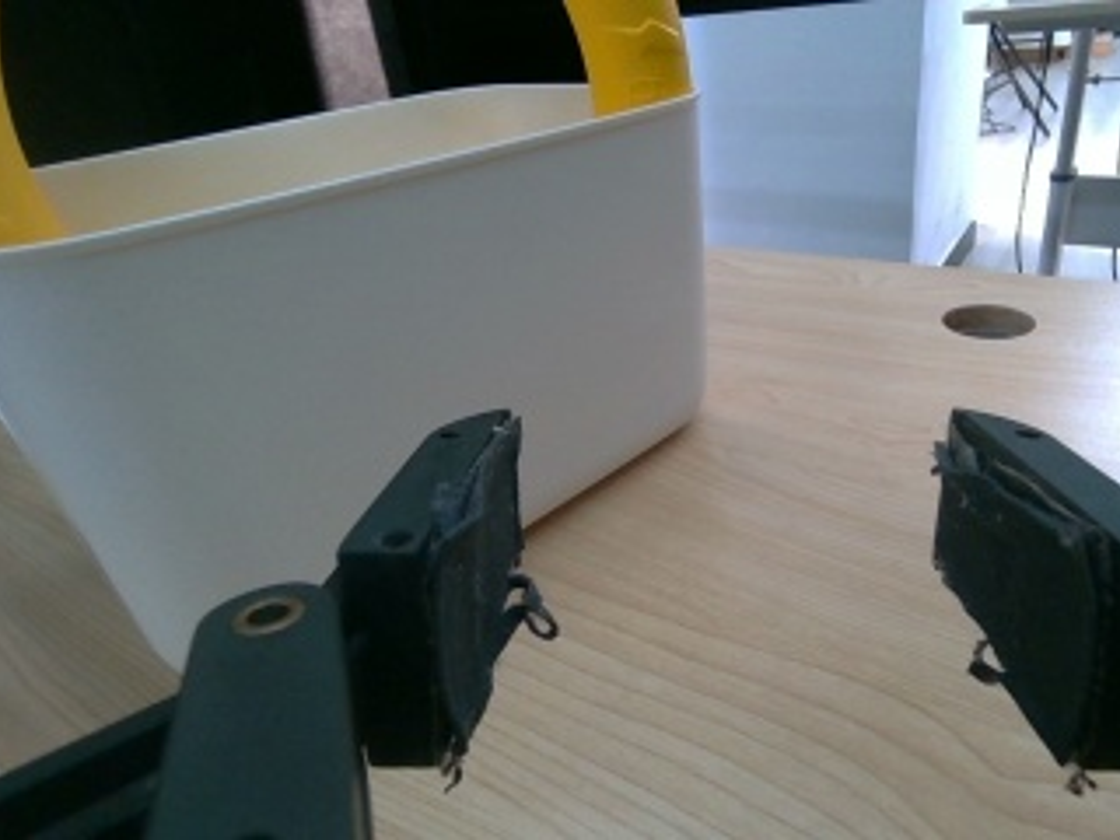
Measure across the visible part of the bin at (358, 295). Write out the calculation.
Physical size ≈ 23.1 cm
Edge pixels: (25, 450), (697, 180)
Size in the image = √((697 − 25)² + (450 − 180)²) = 724 px
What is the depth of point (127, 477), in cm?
19.5
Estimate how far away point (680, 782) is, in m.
0.21
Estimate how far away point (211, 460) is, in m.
0.20
